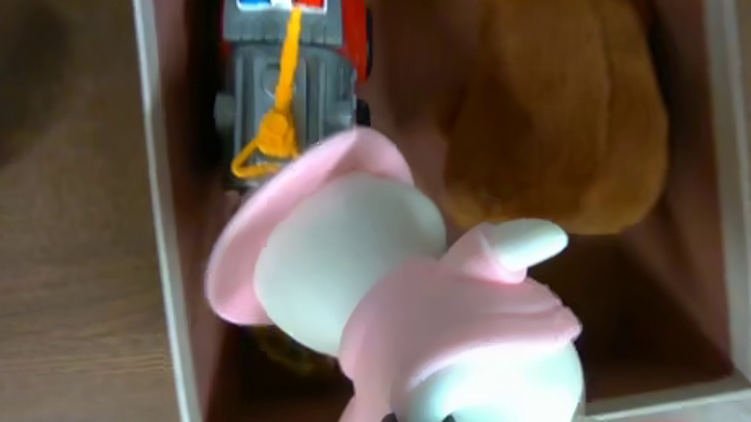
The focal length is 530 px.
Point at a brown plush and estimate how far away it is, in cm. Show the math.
Position in the image: (557, 141)
Endpoints: (465, 94), (664, 109)
Size in pixels = √((664 - 465)² + (109 - 94)²) = 200 px
True size ≈ 7.6 cm
Depth = focal length · true size / size in pixels = 530 · 7.6 / 200 = 20.1 cm
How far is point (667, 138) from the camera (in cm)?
21.4
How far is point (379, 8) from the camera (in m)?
0.25
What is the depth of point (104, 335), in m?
0.24
